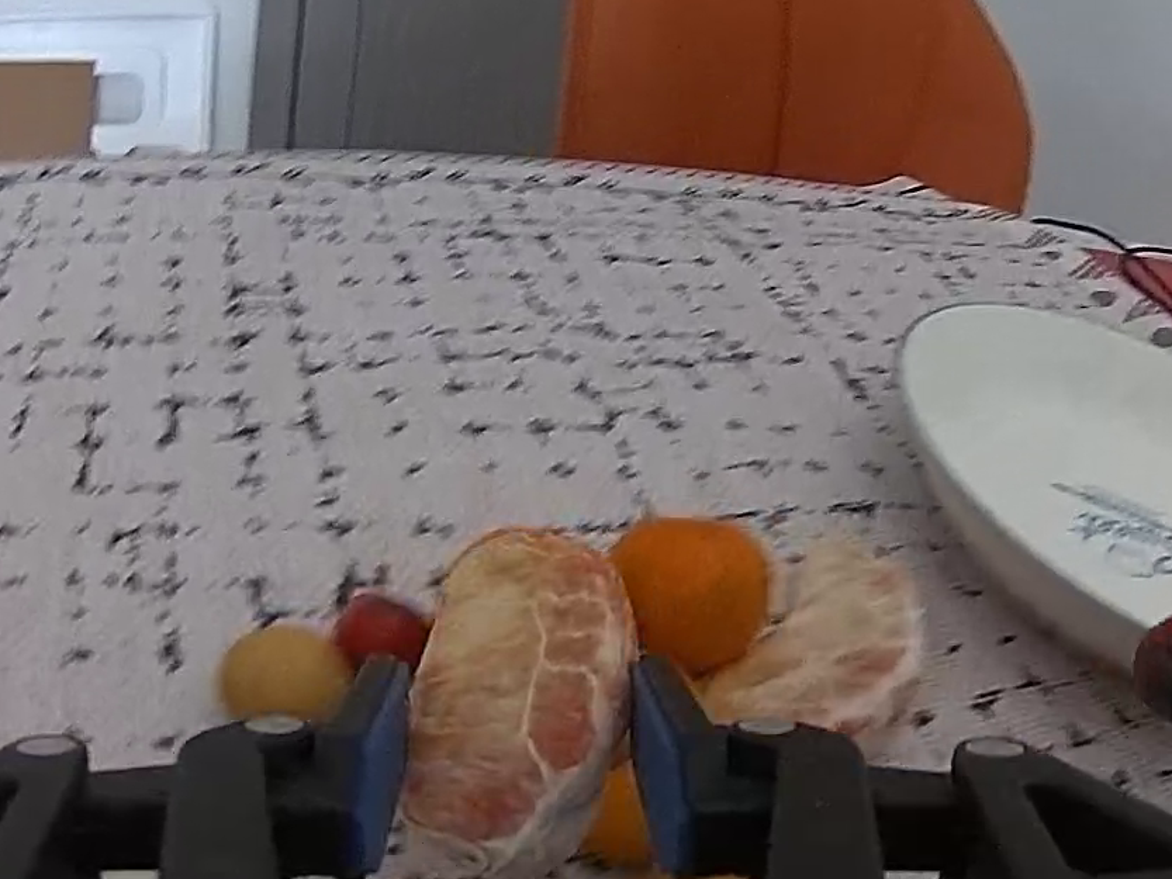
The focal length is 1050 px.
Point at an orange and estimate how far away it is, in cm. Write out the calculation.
Position in the image: (694, 582)
Edges: (675, 519), (727, 664)
Span in pixels = √((727 − 675)² + (664 − 519)²) = 154 px
Real span ≈ 3.5 cm
Depth = focal length × real span ÷ span in pixels = 1050 × 3.5 ÷ 154 = 23.9 cm
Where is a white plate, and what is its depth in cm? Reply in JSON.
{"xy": [1100, 474], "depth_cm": 34.8}
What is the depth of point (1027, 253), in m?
0.54
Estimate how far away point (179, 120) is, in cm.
156.9
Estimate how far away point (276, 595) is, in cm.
24.3
